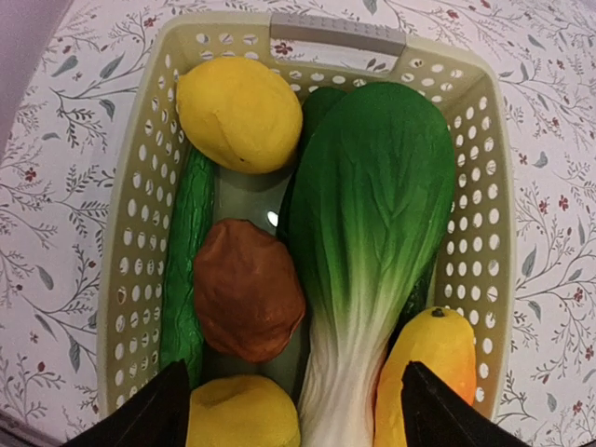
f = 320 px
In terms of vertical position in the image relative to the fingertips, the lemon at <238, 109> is further up.
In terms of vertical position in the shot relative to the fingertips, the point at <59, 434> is further down.
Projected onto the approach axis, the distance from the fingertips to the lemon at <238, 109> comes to 4 inches.
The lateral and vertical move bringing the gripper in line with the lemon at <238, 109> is 1 inch to the left and 3 inches up.
